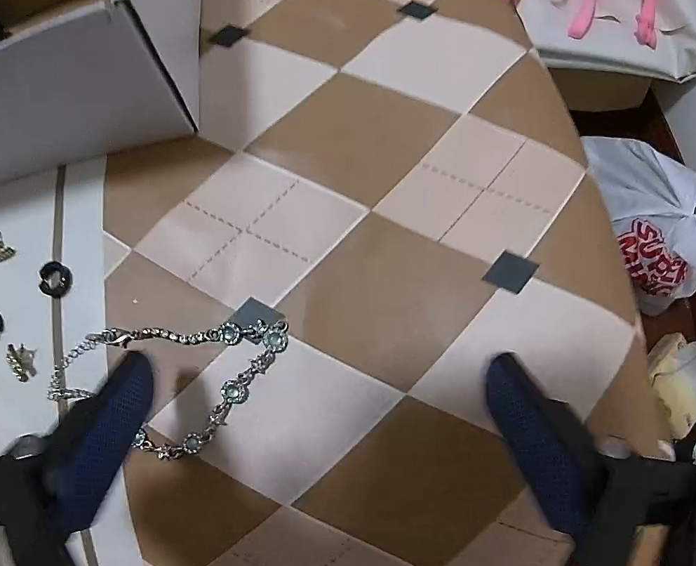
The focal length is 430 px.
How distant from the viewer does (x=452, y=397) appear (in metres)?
0.12

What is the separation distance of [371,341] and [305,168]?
0.201ft

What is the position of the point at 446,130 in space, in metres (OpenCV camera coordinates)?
(0.036, -0.053, 0.144)

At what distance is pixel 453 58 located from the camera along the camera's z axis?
0.15m

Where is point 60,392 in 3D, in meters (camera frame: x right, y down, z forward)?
(-0.100, 0.042, 0.125)

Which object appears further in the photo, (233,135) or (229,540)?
(233,135)

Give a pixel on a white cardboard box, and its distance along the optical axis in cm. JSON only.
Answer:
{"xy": [28, 96], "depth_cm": 9.8}

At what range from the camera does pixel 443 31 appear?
15.5 cm

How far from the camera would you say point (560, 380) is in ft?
0.40

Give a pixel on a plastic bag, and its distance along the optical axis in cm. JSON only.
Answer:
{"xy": [652, 222], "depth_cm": 42.7}

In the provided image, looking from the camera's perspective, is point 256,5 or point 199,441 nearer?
point 199,441

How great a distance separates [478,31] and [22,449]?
8.11 inches

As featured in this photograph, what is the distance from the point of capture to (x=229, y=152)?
14.4 cm

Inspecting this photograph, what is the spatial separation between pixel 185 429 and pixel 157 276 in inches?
2.02

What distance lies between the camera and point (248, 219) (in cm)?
13.9

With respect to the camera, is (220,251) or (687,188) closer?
(220,251)

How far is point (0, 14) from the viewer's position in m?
0.15

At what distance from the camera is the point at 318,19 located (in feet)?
0.51

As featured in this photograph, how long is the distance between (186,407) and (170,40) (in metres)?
0.12

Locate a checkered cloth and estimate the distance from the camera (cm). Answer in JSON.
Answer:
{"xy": [393, 152], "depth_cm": 14.3}
